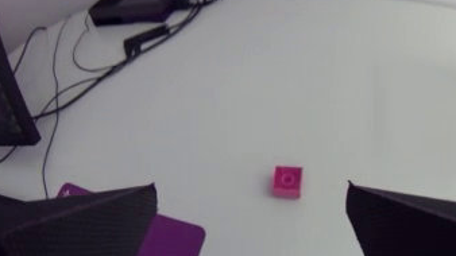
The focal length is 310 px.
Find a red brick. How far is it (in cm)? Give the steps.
Location: (289, 182)
Endpoints: (284, 199), (287, 165)
Span in the image = sqrt((287 - 284)^2 + (199 - 165)^2) = 34 px
Real span: about 3.9 cm
Depth = focal length * real span / span in the image = 310 * 3.9 / 34 = 35.6 cm
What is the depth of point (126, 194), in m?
0.08
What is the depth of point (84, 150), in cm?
44.3
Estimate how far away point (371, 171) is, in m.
0.35
